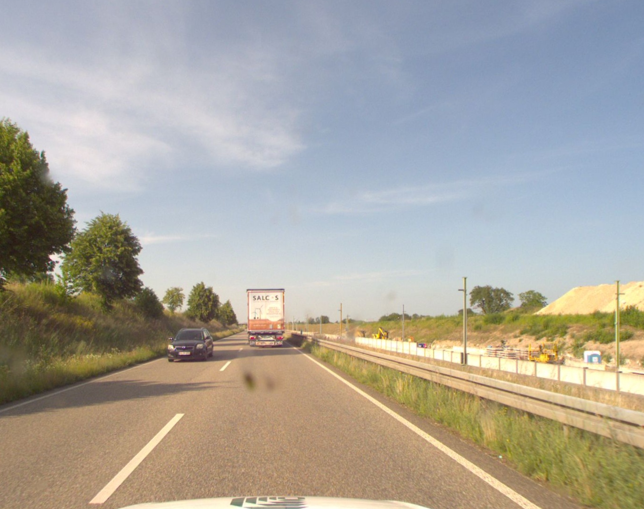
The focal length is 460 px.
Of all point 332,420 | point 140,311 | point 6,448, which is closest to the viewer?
point 6,448

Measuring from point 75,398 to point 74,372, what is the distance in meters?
3.38

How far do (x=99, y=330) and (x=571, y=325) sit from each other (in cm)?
7466

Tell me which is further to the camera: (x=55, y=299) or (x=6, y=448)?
(x=55, y=299)

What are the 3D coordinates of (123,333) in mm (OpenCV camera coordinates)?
(-13083, 5005, 27981)

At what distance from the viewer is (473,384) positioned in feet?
23.8

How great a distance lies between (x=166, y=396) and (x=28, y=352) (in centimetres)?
1009

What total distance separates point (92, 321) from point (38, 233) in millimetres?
8842

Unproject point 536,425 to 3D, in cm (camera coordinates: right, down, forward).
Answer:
(237, 192, 531)

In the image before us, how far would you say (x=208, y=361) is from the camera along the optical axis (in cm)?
1985

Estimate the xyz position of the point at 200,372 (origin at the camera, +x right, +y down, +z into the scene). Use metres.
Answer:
(-4.26, 3.96, 14.87)

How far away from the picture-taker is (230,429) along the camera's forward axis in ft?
20.8

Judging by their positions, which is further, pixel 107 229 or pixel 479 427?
pixel 107 229

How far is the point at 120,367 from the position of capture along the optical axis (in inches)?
638

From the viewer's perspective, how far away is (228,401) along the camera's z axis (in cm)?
876

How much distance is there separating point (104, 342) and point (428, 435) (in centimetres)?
2250

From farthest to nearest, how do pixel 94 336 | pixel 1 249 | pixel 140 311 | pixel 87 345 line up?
pixel 140 311, pixel 94 336, pixel 87 345, pixel 1 249

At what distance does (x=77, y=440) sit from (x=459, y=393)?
20.3 feet

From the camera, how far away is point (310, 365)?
680 inches

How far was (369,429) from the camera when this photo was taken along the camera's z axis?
21.5 ft

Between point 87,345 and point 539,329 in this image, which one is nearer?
point 87,345

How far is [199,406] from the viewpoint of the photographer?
27.0ft

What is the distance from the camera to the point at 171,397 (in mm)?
9228
